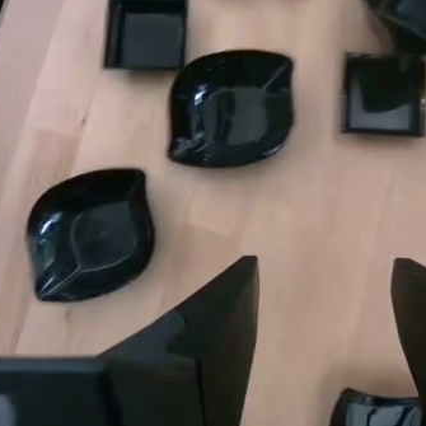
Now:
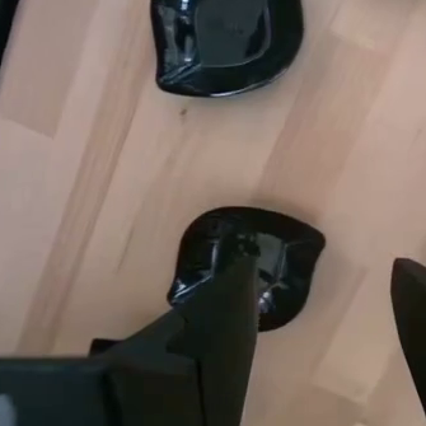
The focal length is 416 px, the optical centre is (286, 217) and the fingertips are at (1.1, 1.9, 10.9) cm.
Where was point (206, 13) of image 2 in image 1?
[77, 228]
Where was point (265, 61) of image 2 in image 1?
[134, 258]
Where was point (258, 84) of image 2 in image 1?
[124, 283]
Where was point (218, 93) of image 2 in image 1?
[90, 296]
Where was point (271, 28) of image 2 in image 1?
[135, 230]
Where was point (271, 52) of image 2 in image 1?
[138, 250]
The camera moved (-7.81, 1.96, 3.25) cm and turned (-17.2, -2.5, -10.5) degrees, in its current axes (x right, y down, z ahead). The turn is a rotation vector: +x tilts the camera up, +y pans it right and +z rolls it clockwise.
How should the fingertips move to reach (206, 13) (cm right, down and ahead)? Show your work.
Match in image 1: (77, 228)
Lens distortion: small
With the camera's turn undone = (77, 228) rotated by (17.2, 2.5, 10.5) degrees = (102, 63)
Shift in x = 102 - 206 = -104 px
Pixels from centre = 102 - 286 = -184 px
Depth = (focal length * move right - pixels from centre * move ahead) / shift = (416 * (-7.81) - (-184) * 3.25) / (-104) = (-3248.96 - (-598)) / (-104) = -2650.96 / (-104) = 25.5 cm
Right of the camera = (x - centre x) * depth / focal length = (206 - 286) * 25.5 / 416 = -4.9 cm
Down from the camera = (y - centre y) * depth / focal length = (13 - 217) * 25.5 / 416 = -12.5 cm
From the fingertips = (right, down, depth) - fingertips = (-4.9, -12.5, 25.5) - (1.1, 1.9, 10.9) = (-6.0, -14.4, 14.6) cm
Between the fingers? no
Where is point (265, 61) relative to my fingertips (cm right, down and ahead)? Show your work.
Match in image 1: (134, 258)
Lens distortion: small
With the camera's turn undone = (134, 258) rotated by (17.2, 2.5, 10.5) degrees = (157, 105)
Shift in x = 157 - 265 = -108 px
Pixels from centre = 157 - 286 = -129 px
Depth = (focal length * move right - pixels from centre * move ahead) / shift = (416 * (-7.81) - (-129) * 3.25) / (-108) = (-3248.96 - (-419.25)) / (-108) = -2829.71 / (-108) = 26.2 cm
Right of the camera = (x - centre x) * depth / focal length = (265 - 286) * 26.2 / 416 = -1.3 cm
Down from the camera = (y - centre y) * depth / focal length = (61 - 217) * 26.2 / 416 = -9.8 cm
From the fingertips = (right, down, depth) - fingertips = (-1.3, -9.8, 26.2) - (1.1, 1.9, 10.9) = (-2.4, -11.7, 15.3) cm
Between the fingers? no
